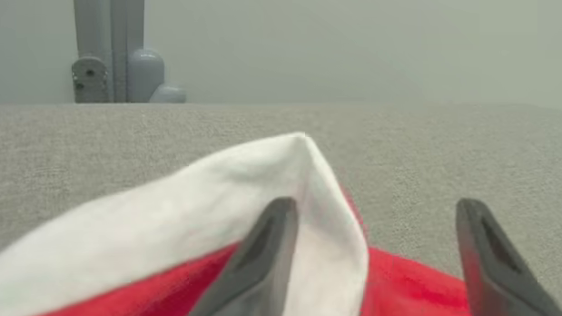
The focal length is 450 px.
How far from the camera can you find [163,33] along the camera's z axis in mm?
575

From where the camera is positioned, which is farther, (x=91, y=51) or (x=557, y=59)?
(x=557, y=59)

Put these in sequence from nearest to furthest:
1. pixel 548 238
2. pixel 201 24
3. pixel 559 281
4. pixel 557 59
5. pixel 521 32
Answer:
pixel 559 281 < pixel 548 238 < pixel 201 24 < pixel 521 32 < pixel 557 59

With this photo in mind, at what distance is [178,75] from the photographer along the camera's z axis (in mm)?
617

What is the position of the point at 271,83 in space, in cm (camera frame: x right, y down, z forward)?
(-1.2, -10.6, 66.1)

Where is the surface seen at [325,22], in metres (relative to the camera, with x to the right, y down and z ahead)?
(0.063, -0.186, 0.621)

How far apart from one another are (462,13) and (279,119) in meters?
0.508

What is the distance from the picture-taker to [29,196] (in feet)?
0.686

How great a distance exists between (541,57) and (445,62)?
0.228m

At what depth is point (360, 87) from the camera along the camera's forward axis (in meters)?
0.712

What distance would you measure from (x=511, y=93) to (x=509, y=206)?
0.653 metres

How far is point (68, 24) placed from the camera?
52.6 cm

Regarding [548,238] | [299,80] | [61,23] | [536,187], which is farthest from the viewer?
[299,80]

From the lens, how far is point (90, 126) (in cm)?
26.4

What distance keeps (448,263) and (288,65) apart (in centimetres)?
47.5

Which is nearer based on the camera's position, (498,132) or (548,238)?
(548,238)

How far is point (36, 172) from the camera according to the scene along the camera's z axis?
224mm

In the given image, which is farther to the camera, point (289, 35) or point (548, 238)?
point (289, 35)

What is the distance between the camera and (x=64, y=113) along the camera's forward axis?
0.274 metres

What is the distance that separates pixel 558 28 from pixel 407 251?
0.753 metres

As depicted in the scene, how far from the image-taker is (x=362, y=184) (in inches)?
10.24

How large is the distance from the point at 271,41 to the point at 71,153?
0.418 meters

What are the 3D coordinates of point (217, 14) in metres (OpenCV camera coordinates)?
(-0.074, -0.175, 0.576)
